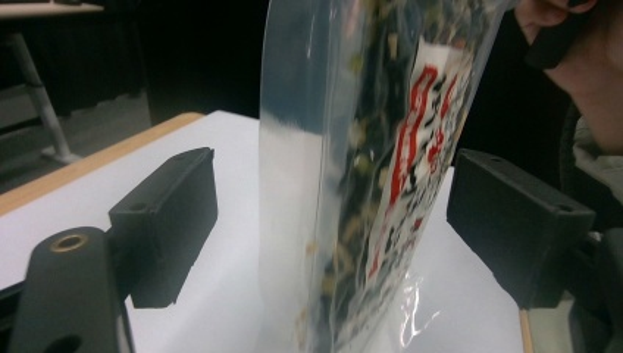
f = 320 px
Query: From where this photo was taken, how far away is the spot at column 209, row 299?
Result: 272 millimetres
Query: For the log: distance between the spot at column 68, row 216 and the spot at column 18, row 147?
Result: 1963 millimetres
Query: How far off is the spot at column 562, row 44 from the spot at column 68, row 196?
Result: 510 millimetres
